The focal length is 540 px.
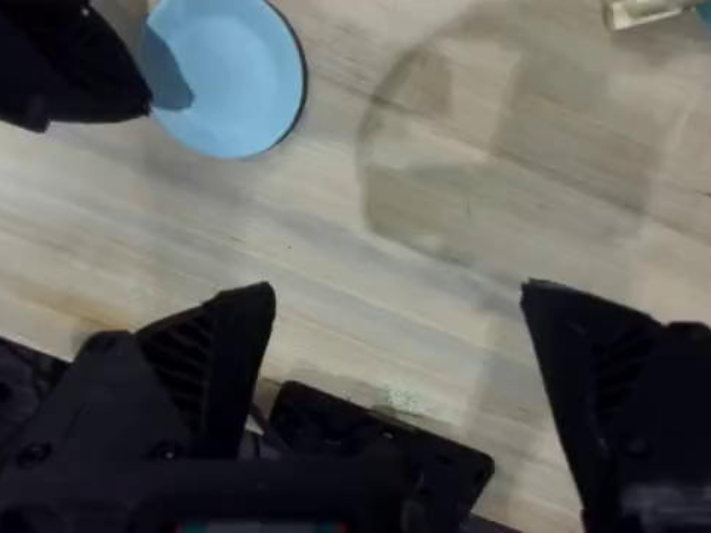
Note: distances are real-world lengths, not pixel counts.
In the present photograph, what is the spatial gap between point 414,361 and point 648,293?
0.190 m

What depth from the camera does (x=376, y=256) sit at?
420mm

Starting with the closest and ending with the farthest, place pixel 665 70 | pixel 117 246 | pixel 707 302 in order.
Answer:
pixel 665 70 → pixel 707 302 → pixel 117 246

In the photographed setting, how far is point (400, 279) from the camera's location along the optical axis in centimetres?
42.3

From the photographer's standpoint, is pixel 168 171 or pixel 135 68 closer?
pixel 135 68

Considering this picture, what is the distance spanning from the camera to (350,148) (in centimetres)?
39.0

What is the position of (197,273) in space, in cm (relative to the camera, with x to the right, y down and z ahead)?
(-12.7, 0.5, 45.0)

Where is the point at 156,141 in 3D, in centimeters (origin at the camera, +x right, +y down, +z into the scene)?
(-14.7, -9.3, 41.1)

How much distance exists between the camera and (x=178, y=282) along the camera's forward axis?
45.6 cm

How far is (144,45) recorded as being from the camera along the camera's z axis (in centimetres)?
37.7

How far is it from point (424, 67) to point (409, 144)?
5.3 centimetres

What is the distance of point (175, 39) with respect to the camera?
1.228ft

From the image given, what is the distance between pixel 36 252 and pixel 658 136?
48.7 centimetres

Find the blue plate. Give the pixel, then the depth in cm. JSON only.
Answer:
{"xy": [224, 74], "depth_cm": 37.9}

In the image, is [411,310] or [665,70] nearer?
[665,70]

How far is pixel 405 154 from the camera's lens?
0.385 metres

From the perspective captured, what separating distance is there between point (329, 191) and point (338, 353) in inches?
5.51

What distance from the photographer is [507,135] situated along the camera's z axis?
0.368 metres
